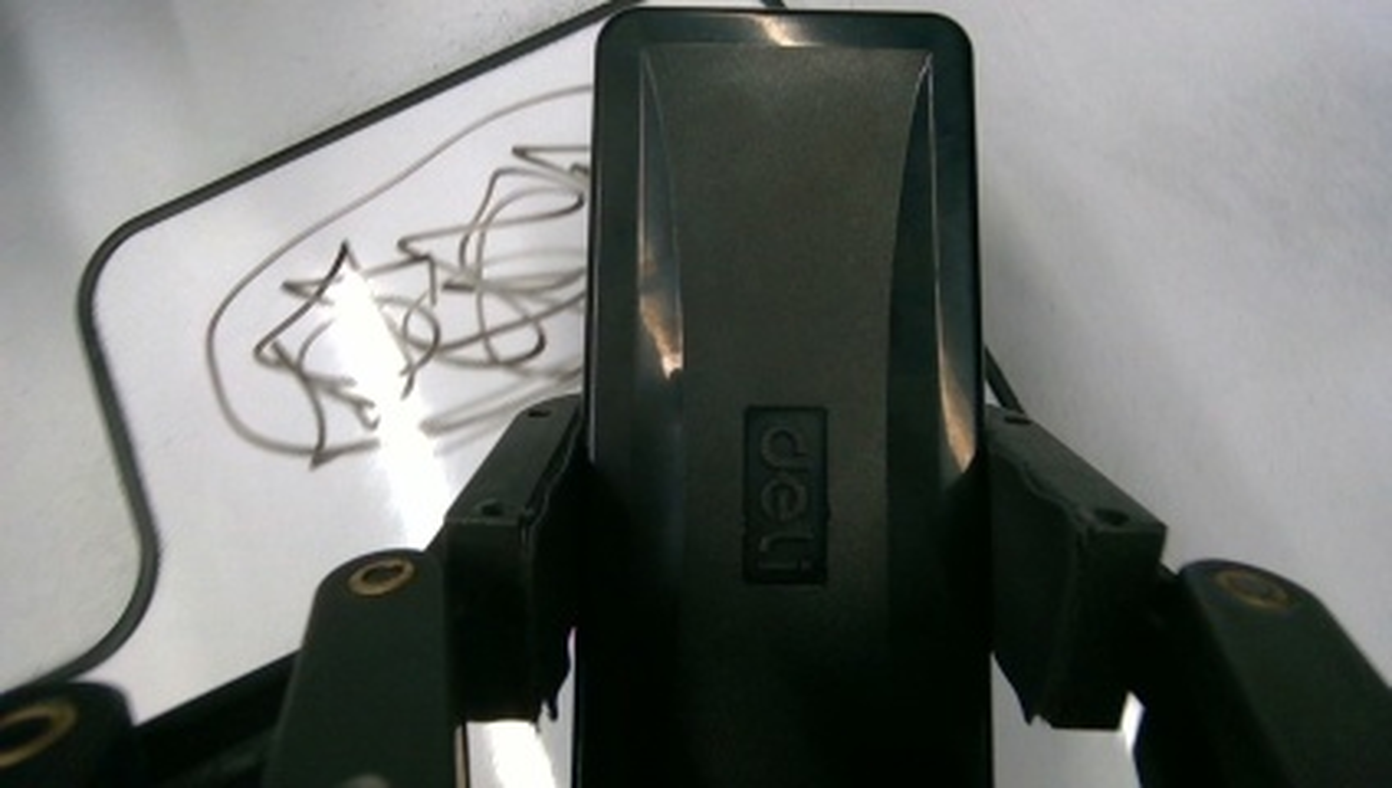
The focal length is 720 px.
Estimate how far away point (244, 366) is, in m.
0.144
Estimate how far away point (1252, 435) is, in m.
0.134
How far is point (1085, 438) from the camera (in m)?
0.135
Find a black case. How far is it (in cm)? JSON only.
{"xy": [786, 605], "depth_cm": 7.5}
